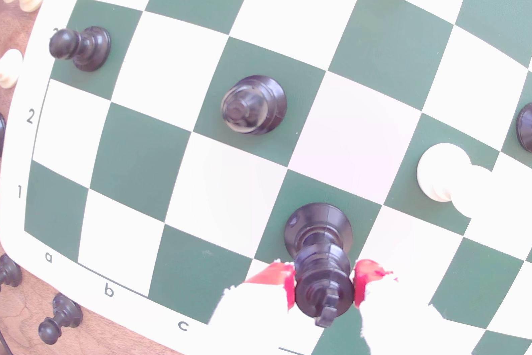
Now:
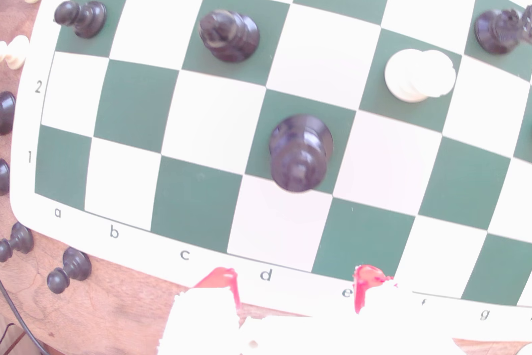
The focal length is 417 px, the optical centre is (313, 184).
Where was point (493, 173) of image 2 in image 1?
[504, 276]
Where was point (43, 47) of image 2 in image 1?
[37, 70]
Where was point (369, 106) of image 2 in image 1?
[395, 203]
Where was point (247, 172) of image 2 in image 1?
[257, 257]
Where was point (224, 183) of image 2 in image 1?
[231, 264]
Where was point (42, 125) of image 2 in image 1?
[33, 161]
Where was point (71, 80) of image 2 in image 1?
[68, 119]
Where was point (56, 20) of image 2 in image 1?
[51, 52]
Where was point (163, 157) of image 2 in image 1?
[166, 226]
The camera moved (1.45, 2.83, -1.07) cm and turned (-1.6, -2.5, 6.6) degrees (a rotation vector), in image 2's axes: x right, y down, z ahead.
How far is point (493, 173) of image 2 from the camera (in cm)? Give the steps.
In image 1: (504, 276)
Lens distortion: too large to triangulate
Estimated depth ~ 16.2 cm
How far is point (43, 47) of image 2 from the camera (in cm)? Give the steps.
In image 1: (37, 70)
Lens distortion: too large to triangulate
Estimated depth ~ 14.4 cm
